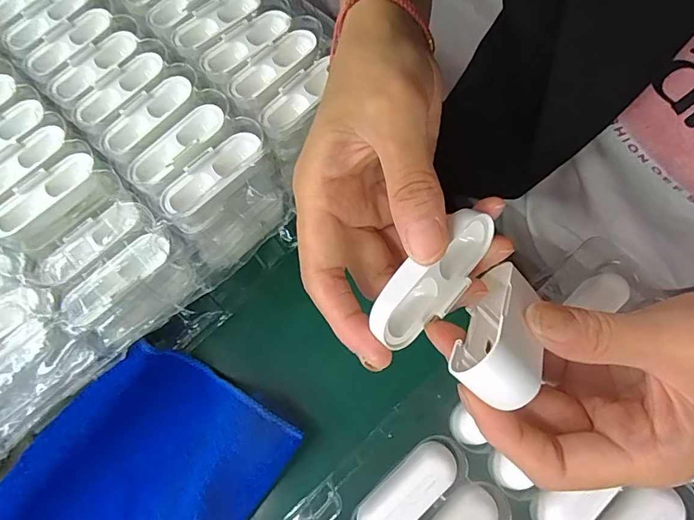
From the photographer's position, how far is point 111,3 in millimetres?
314

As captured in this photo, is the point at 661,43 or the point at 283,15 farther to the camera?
the point at 283,15

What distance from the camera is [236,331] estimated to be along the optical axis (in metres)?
0.310

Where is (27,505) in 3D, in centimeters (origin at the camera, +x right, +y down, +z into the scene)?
(-17.5, 13.5, 25.9)

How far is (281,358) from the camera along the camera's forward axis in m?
0.306

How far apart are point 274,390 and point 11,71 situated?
27.0 cm

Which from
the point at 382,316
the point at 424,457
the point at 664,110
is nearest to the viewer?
the point at 382,316

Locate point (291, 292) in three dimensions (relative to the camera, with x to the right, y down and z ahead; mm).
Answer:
(-38, 22, 318)

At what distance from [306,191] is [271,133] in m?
0.099

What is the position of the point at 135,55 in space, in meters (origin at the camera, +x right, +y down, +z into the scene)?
(-0.139, -0.134, 0.306)

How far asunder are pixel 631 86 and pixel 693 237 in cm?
11.5

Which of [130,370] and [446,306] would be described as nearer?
[446,306]

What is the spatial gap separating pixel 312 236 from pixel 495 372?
8.6 centimetres

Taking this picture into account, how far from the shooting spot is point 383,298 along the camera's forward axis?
17.4cm

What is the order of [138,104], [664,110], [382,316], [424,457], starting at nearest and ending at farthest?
[382,316]
[664,110]
[424,457]
[138,104]

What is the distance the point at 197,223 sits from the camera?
0.874ft

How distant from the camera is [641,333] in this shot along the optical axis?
0.530ft

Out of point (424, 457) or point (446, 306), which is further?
point (424, 457)

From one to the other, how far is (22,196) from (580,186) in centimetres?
36.0

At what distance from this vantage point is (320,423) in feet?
0.941

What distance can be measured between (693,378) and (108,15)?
38.9cm

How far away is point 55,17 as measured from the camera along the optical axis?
32.8cm

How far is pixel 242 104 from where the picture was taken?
0.278m
